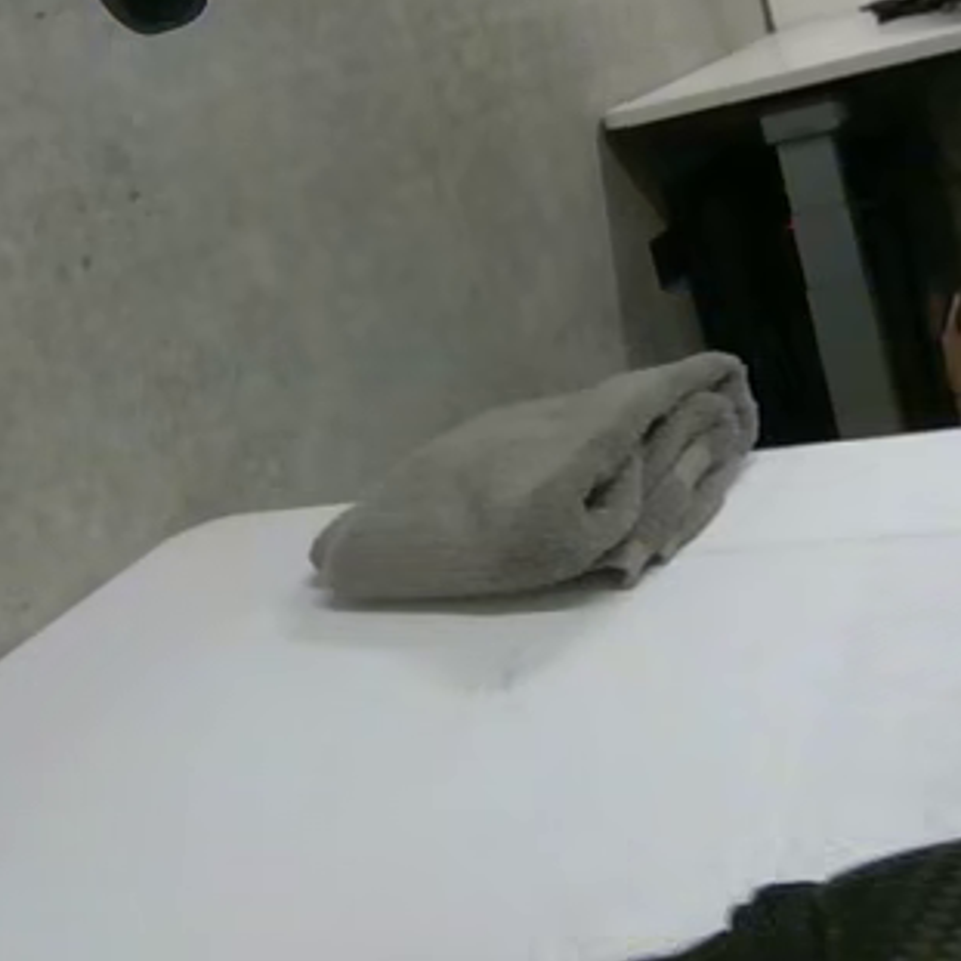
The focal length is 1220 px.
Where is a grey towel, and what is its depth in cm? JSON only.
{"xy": [551, 480], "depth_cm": 59.6}
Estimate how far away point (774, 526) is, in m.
0.63
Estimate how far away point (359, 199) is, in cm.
119.2
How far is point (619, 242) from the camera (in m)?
1.78
